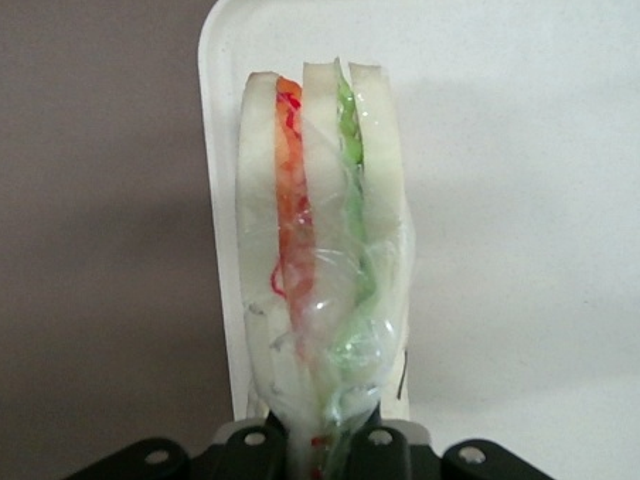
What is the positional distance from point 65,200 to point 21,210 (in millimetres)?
22

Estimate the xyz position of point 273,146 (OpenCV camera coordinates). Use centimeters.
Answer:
(-1.4, -2.9, 17.2)

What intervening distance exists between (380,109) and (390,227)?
4.2cm

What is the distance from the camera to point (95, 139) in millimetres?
257

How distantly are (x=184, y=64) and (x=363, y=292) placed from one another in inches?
5.83

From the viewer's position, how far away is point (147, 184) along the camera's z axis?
258mm

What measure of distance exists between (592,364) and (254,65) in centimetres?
20.2

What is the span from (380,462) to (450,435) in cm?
16.9

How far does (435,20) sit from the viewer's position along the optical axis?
0.220 meters

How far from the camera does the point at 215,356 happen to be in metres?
0.274

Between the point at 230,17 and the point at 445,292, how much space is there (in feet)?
0.496

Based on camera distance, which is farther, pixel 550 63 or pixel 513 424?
pixel 513 424

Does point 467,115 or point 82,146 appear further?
point 82,146

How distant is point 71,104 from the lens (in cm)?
25.5

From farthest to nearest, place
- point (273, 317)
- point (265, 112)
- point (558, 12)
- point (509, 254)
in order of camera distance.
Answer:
1. point (509, 254)
2. point (558, 12)
3. point (265, 112)
4. point (273, 317)

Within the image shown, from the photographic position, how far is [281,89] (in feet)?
0.603

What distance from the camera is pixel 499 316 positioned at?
0.802 ft

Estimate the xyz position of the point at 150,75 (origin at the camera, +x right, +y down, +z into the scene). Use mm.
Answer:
(-74, -72, 246)

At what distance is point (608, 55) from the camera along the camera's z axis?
21.3 cm

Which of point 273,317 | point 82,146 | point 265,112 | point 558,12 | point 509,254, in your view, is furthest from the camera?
point 82,146

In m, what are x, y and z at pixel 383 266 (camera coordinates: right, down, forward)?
(0.018, 0.007, 0.154)

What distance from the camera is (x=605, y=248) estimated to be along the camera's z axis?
0.231 meters

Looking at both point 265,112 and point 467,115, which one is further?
point 467,115
